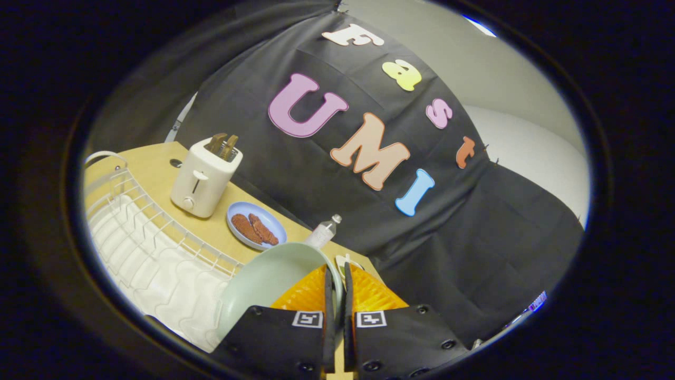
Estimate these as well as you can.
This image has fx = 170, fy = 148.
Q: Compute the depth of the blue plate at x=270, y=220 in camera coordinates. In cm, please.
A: 58.0
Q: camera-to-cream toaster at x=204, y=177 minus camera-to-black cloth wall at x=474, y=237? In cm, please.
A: -60.3
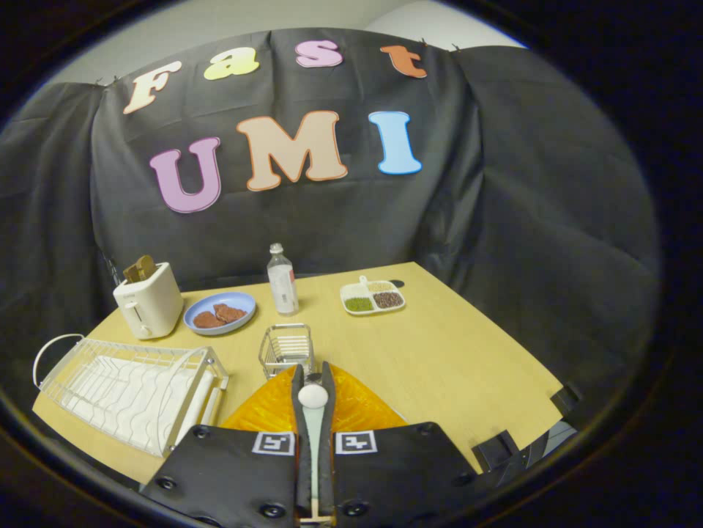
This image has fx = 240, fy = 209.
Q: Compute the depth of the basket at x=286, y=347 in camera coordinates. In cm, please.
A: 42.5
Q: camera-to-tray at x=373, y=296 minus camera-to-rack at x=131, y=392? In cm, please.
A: 38.5
